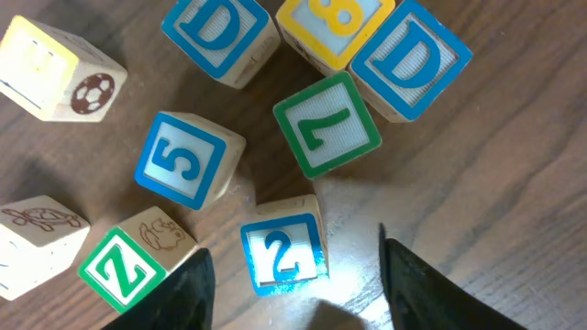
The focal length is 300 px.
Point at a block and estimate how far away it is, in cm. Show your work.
Location: (413, 59)
Opposite edges: (374, 35), (439, 94)
Size in pixels = sqrt((439 - 374)^2 + (94 - 35)^2) = 88 px
Physical size ≈ 3.0 cm
Depth = focal length * physical size / size in pixels = 300 * 3.0 / 88 = 10.2 cm
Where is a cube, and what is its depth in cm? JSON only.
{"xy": [43, 230], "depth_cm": 13.4}
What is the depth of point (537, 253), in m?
0.134
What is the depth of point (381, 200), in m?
0.139
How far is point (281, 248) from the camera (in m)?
0.113
